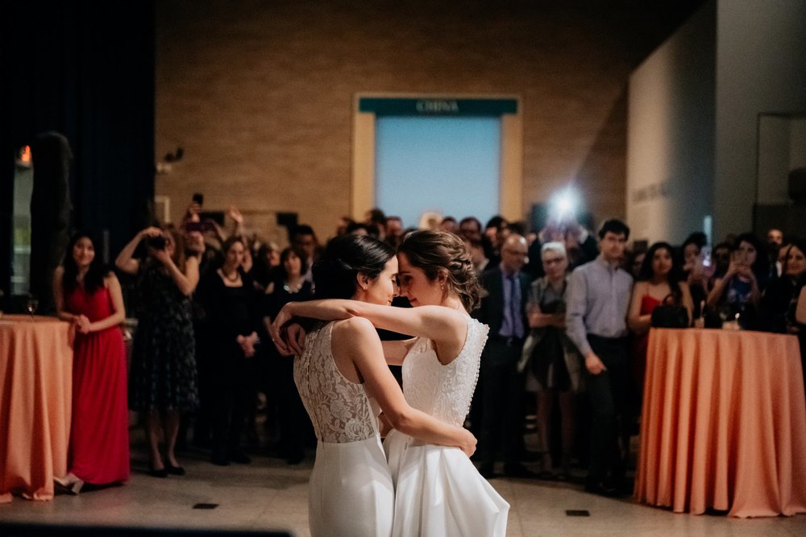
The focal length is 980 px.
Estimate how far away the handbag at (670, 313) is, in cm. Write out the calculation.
Endpoints: (650, 317), (688, 317)
Real size ≈ 21.4 cm
Size in the image = 688 - 650 = 38 px
Depth = focal length * real size / size in the image = 980 * 21.4 / 38 = 551.9 cm
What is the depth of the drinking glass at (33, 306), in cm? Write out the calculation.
Endpoints: (33, 296), (30, 315)
Real size ≈ 11.4 cm
Size in the image = sqrt((33 - 30)^2 + (315 - 296)^2) = 19 px
Depth = focal length * real size / size in the image = 980 * 11.4 / 19 = 588.0 cm
